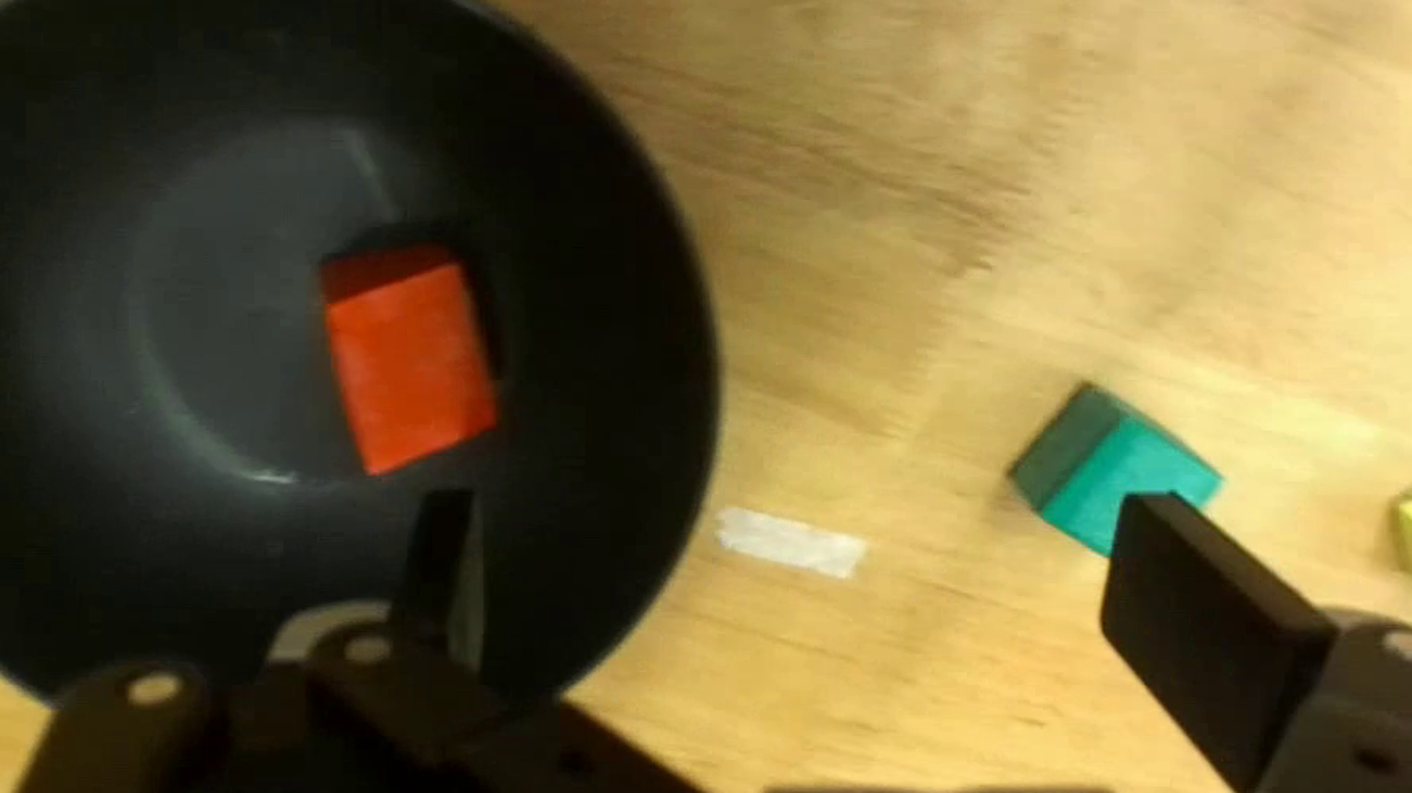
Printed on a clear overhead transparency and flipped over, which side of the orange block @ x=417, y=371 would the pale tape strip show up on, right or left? left
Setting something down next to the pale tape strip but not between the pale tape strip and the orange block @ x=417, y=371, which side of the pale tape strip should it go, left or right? right
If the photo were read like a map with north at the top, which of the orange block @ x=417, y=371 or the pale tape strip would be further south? the pale tape strip
